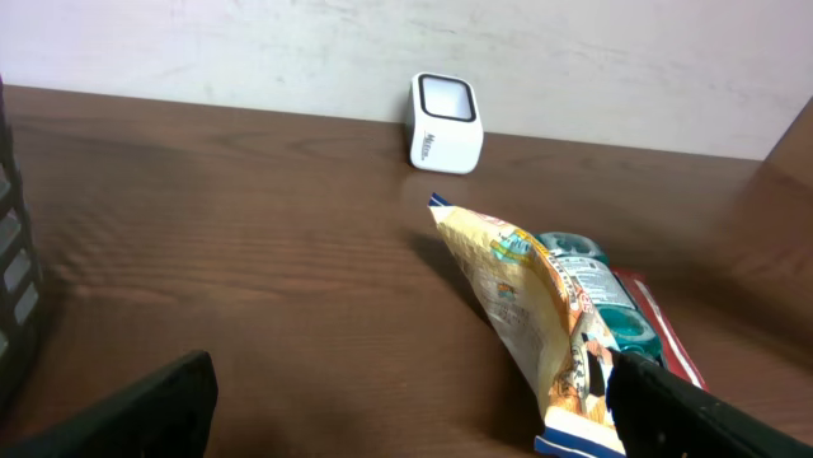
In the gripper's forward direction, the gap from the tips to the yellow snack bag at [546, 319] measures 5.0 inches.
The gap from the gripper tips to the small white box-shaped scanner is around 17.0 inches.
